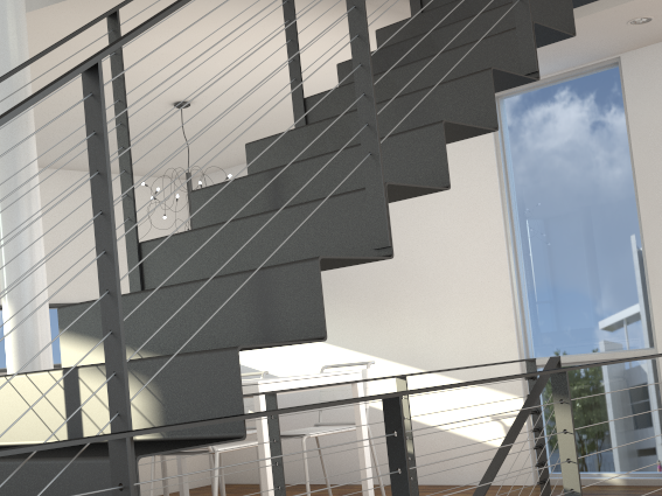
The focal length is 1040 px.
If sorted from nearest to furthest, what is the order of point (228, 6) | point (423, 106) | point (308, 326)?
point (308, 326) → point (423, 106) → point (228, 6)

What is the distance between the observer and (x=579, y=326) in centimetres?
554

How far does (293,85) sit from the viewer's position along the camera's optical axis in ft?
11.4

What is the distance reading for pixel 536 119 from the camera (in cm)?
574

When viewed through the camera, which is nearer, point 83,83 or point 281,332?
point 83,83

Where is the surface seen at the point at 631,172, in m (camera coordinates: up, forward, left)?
(0.39, 5.37, -1.55)

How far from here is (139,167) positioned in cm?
694

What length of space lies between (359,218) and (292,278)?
10.9 inches

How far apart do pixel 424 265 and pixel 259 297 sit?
13.2 feet

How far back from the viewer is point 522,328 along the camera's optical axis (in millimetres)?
5730

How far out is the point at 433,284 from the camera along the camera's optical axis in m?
6.10

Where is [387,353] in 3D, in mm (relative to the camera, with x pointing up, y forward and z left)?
(-643, 6317, -343)

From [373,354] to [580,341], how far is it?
1383 mm

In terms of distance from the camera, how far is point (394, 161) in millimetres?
2568

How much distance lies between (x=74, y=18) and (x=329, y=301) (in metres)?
3.06

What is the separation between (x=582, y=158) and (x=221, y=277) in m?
3.69

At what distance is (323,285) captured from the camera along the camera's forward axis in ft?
21.9

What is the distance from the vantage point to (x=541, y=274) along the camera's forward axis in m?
5.70

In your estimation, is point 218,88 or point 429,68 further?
point 218,88

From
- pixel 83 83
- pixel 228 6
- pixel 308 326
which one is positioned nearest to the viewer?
pixel 83 83

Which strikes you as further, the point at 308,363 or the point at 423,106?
the point at 308,363

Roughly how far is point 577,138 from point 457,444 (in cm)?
186

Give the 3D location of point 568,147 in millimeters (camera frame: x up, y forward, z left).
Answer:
(540, 5608, -1278)
